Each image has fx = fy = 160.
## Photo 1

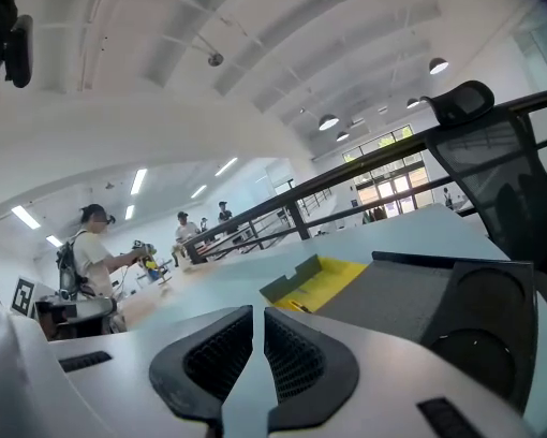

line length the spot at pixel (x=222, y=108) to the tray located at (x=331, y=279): 395 centimetres
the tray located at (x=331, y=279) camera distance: 38 centimetres
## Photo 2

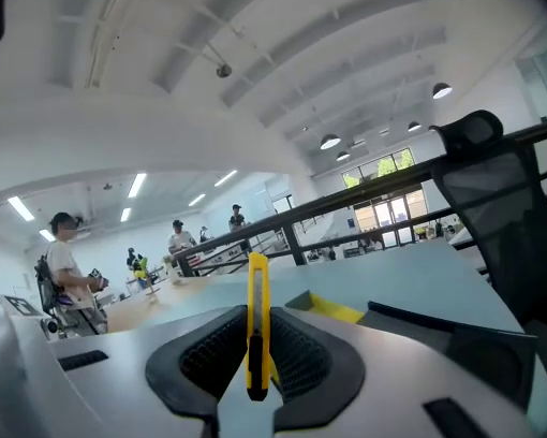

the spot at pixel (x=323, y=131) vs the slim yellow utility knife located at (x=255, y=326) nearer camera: the slim yellow utility knife located at (x=255, y=326)
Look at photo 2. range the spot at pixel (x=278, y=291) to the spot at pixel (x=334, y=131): 622 centimetres
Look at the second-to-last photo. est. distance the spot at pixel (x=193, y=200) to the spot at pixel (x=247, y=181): 201 centimetres
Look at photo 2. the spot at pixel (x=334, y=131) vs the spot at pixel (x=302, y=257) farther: the spot at pixel (x=334, y=131)
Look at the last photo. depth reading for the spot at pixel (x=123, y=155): 144 centimetres
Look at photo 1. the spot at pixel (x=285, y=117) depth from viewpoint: 498 centimetres
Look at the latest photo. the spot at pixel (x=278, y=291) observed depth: 58 centimetres
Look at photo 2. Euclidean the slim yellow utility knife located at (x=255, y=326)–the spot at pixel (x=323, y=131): 627 centimetres
